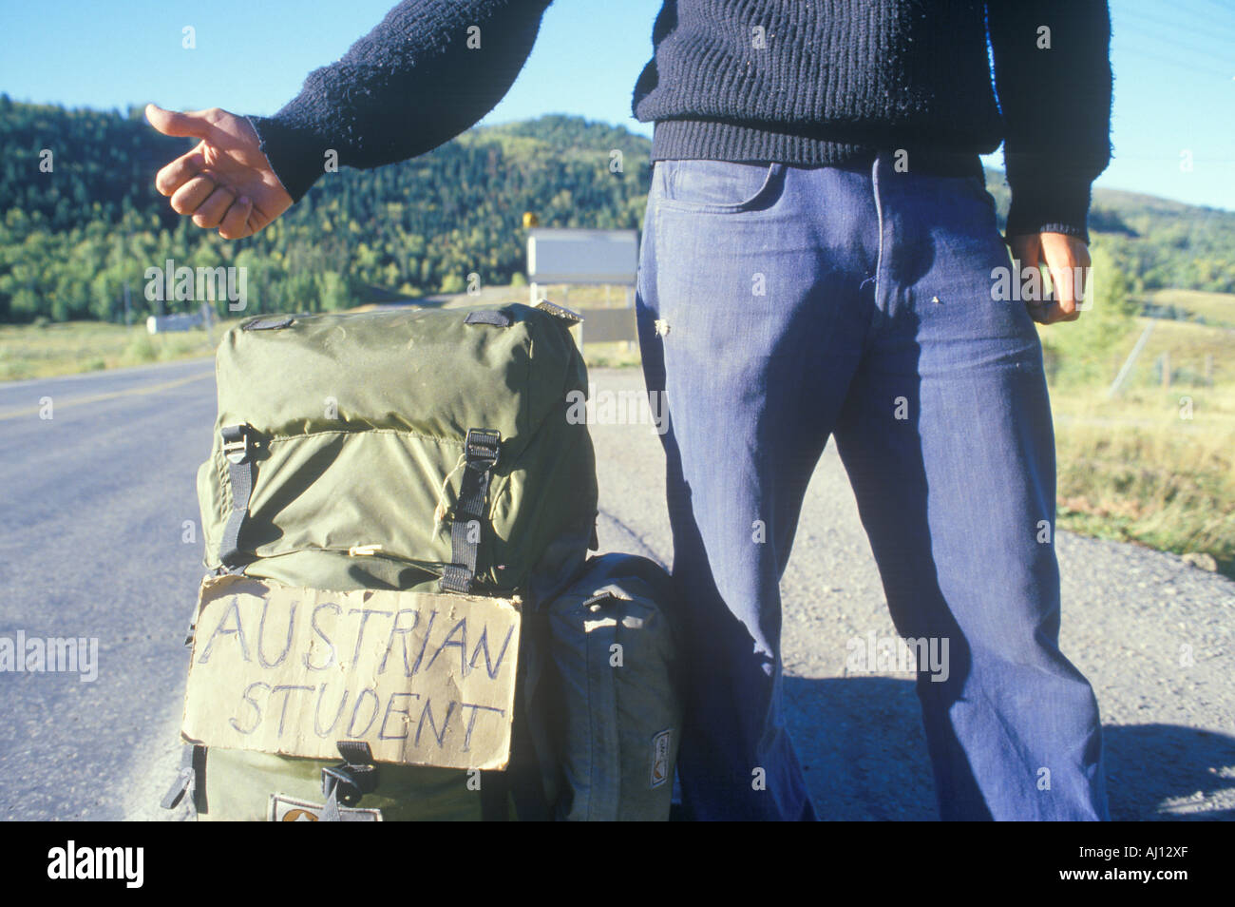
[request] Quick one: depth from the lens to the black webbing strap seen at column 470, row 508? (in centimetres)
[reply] 103.2 centimetres
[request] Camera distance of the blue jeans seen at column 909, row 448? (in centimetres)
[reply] 101.6 centimetres
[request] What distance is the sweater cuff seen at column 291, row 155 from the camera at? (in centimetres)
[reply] 98.9 centimetres
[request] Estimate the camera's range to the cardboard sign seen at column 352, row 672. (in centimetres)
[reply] 98.5 centimetres
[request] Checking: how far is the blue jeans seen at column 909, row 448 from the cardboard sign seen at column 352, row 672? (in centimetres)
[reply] 61.0 centimetres
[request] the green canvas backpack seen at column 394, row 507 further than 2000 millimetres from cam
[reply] no
